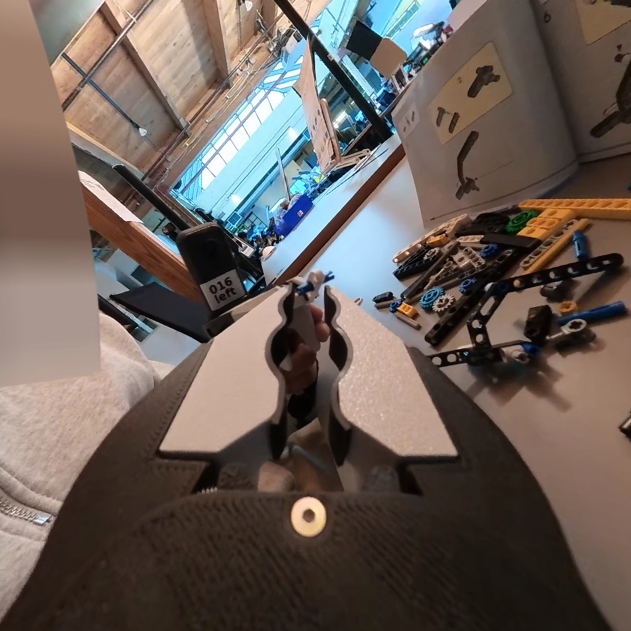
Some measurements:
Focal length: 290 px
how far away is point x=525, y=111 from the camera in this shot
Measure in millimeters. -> 205 mm
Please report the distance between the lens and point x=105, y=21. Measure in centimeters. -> 285 cm
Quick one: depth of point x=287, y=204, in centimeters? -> 220 cm
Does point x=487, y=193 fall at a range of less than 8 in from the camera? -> no
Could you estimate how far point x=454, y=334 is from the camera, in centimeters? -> 20 cm
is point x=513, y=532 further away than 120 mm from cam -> no
